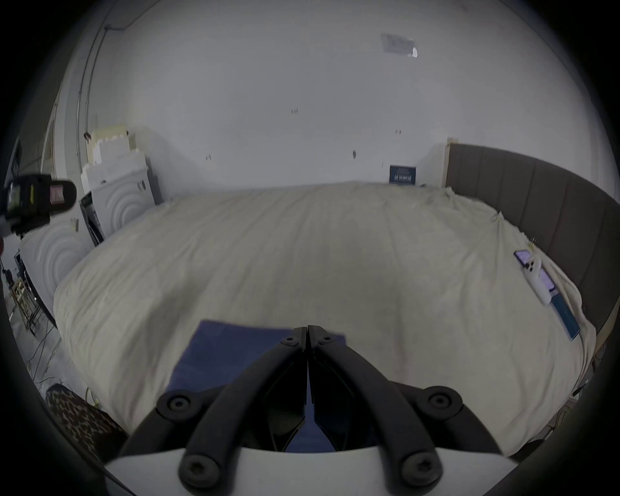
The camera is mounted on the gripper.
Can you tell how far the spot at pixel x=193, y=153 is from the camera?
Around 1054 mm.

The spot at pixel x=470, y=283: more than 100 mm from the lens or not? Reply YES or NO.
YES.

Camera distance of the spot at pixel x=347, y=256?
Around 378 mm.

